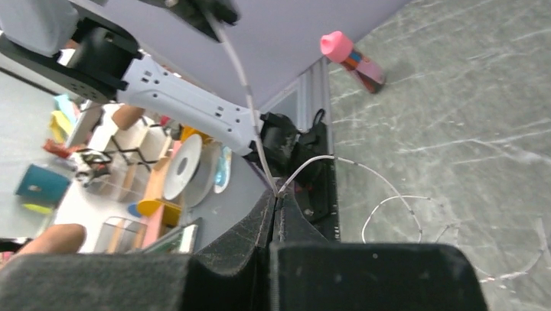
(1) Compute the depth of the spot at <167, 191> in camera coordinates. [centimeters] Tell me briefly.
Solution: I'd say 95.5 cm.
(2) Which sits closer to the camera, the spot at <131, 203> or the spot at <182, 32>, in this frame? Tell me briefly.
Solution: The spot at <182, 32>, it seems.
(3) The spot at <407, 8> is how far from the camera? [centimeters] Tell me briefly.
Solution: Its depth is about 60.5 cm.
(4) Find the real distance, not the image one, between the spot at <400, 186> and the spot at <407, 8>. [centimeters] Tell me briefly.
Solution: 36.3 cm or so.
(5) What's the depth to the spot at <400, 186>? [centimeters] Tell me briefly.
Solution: 44.8 cm, roughly.
